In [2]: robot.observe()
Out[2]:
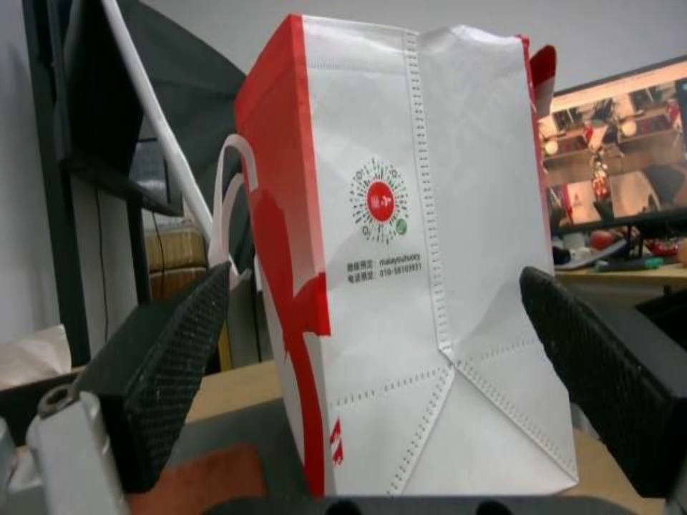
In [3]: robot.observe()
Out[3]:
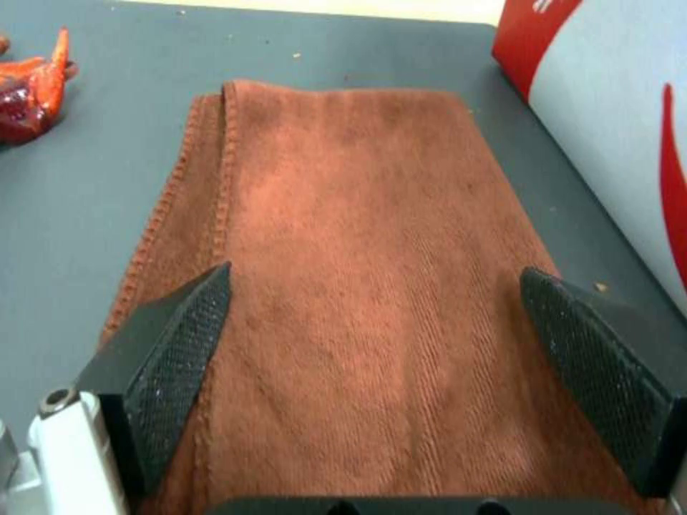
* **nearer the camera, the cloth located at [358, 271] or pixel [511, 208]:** cloth located at [358, 271]
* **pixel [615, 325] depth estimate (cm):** 8.5
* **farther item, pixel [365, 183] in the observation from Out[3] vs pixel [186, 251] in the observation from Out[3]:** pixel [365, 183] in the observation from Out[3]
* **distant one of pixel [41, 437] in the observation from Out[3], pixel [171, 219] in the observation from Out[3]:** pixel [171, 219] in the observation from Out[3]
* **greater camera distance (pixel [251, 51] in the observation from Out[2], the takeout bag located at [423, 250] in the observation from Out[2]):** pixel [251, 51] in the observation from Out[2]
